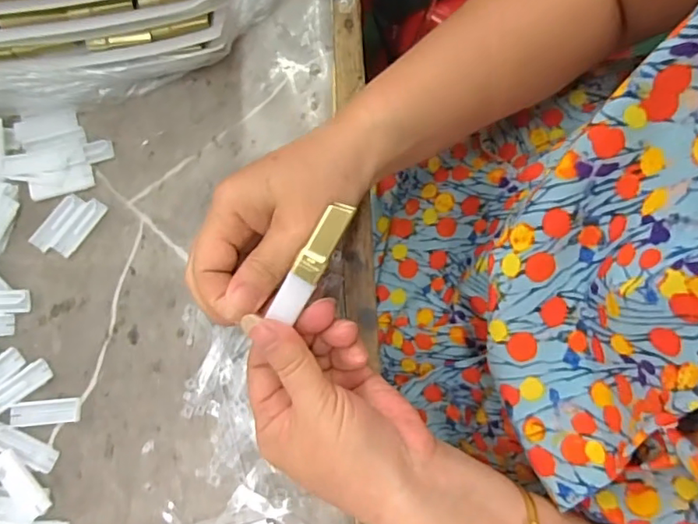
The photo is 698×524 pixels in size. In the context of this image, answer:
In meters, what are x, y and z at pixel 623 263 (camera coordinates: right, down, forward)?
(0.112, 0.001, 0.232)

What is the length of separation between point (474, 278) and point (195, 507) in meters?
0.217

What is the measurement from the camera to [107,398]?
0.325 metres

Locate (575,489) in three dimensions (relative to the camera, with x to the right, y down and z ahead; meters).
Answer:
(0.105, 0.106, 0.262)

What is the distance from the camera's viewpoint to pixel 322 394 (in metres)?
0.249

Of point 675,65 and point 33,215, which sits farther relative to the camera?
point 33,215

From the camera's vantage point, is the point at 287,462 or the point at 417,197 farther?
the point at 417,197

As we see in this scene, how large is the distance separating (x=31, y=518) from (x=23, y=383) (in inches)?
3.04

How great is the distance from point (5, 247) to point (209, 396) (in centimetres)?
16.7

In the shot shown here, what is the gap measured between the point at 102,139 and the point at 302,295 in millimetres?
203

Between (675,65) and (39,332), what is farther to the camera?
(39,332)

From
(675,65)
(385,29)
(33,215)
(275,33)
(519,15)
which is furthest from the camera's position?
(385,29)

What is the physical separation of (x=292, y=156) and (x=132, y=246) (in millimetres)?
143

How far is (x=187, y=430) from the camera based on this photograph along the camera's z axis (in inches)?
12.72

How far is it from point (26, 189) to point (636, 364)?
0.362m

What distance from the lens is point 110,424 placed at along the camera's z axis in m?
0.322

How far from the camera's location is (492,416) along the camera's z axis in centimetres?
33.5

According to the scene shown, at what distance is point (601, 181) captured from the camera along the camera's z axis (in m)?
0.243

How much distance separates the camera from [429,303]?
15.06 inches

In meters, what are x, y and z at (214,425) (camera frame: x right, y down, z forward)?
(-0.081, 0.099, 0.322)

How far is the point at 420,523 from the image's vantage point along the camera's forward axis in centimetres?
24.3

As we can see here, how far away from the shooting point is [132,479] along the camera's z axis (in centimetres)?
31.5

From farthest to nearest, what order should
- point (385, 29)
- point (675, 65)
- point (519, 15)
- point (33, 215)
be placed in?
point (385, 29) > point (33, 215) > point (519, 15) > point (675, 65)
